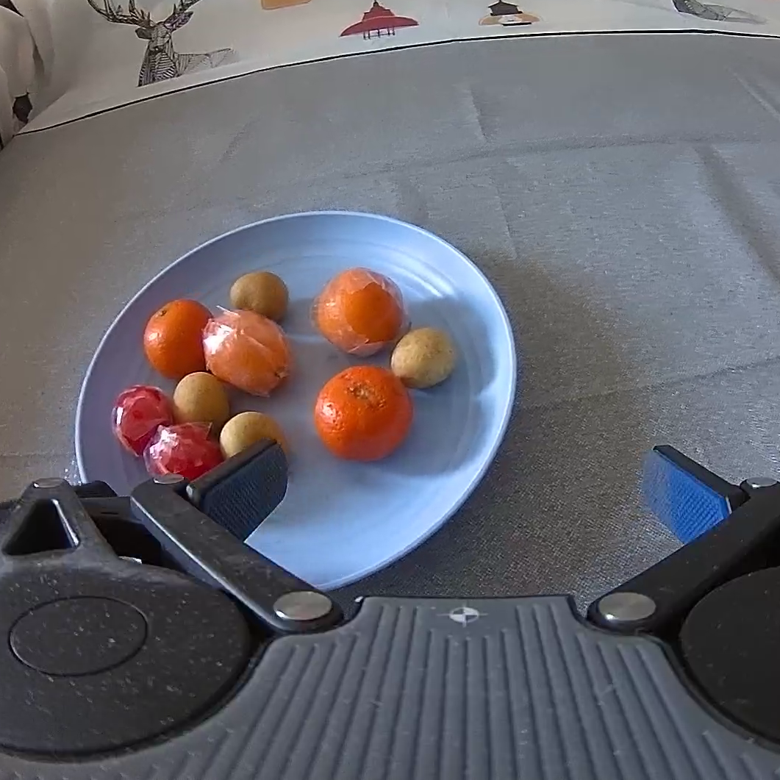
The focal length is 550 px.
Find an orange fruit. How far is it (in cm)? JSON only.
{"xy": [362, 416], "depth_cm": 19.7}
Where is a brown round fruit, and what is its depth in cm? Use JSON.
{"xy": [260, 293], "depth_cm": 25.2}
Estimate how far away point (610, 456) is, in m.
0.21
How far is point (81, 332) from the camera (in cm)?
26.6
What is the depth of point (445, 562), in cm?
18.7
